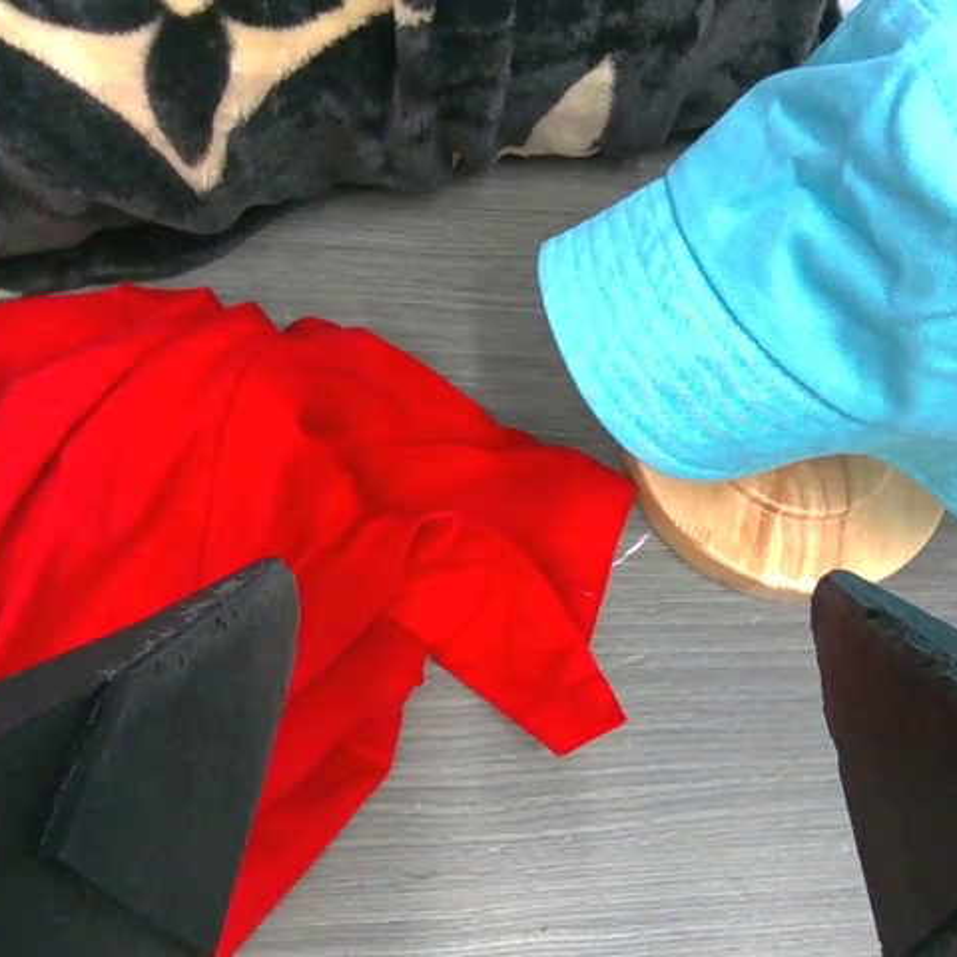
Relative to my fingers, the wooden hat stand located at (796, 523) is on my right.
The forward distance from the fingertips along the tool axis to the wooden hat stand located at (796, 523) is 5 in.
